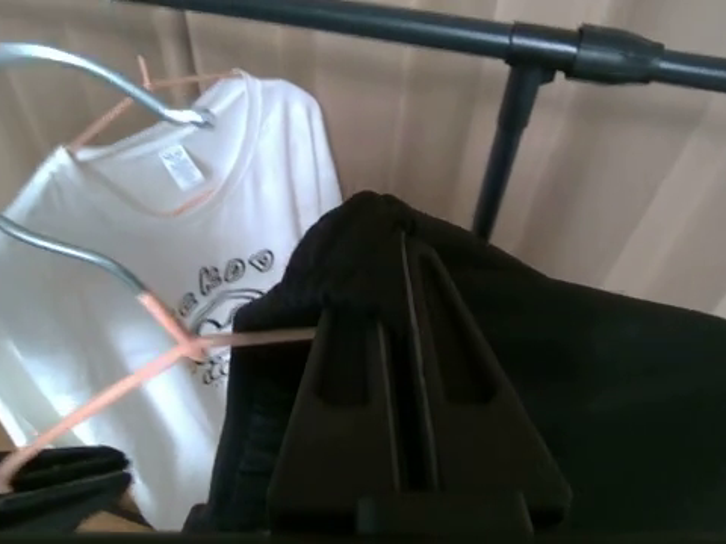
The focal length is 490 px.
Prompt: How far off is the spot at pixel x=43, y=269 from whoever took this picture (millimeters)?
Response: The camera is 390 millimeters from the spot at pixel x=43, y=269.

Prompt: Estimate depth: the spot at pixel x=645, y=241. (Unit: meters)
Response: Depth: 0.663 meters.

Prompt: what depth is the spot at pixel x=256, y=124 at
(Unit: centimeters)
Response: It's 51.7 centimeters away.

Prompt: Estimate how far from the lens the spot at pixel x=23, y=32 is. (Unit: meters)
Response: Its depth is about 0.689 meters.

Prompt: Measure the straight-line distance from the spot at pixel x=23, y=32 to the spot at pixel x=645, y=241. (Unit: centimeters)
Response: approx 91.7 centimeters

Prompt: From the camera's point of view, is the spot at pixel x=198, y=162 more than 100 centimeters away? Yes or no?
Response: No

